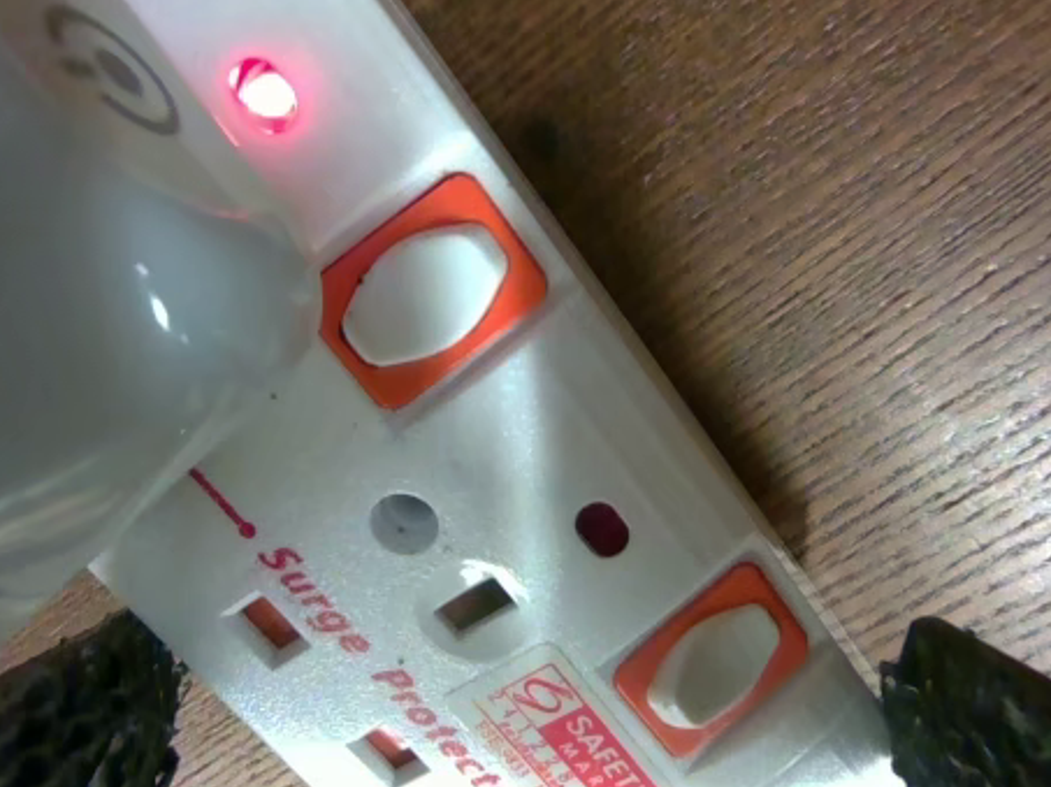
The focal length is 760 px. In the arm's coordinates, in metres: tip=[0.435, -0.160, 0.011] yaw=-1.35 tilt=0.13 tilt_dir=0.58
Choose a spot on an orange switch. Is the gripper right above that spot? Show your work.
Orange switch: pixel (718, 658)
Going straight down, the gripper lands at: (536, 650)
Error right in the image ≈ 0.021 m
Error up in the image ≈ 0.004 m
Image right, in the arm's axes = (cos(yaw), sin(yaw)) = (cos(-1.35), sin(-1.35)) = (0.219, -0.976)
Image up, in the arm's axes = (-sin(yaw), cos(yaw)) = (0.976, 0.219)
Move = error right × image right + error up × image up = 0.021 × (0.219, -0.976) + 0.004 × (0.976, 0.219) = (0.009, -0.020) m
New position = tip + move = (0.435, -0.160) + (0.009, -0.020) = (0.444, -0.180) m
Length of the move = √(0.009² + (-0.020)²) = 0.022 m
Lined up (within 0.02 m)? 0.022 ≥ 0.02, so no
